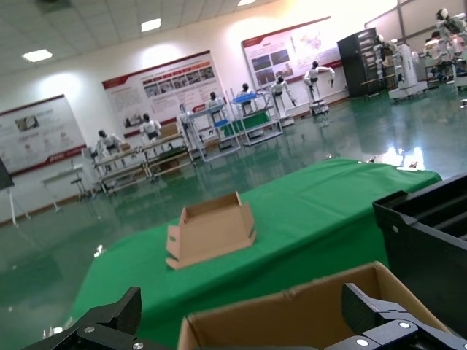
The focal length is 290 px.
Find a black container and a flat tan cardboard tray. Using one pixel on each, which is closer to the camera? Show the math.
Black container: pixel (427, 230), depth ≈ 38.0 cm
Flat tan cardboard tray: pixel (211, 233), depth ≈ 96.7 cm
Compare the depths: 38.0 < 96.7
Answer: black container
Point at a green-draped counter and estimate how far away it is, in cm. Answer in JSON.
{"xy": [321, 200], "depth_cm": 98.7}
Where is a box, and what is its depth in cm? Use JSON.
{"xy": [292, 317], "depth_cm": 35.1}
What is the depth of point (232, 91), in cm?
845.5
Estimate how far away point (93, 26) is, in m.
6.36
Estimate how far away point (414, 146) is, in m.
3.76
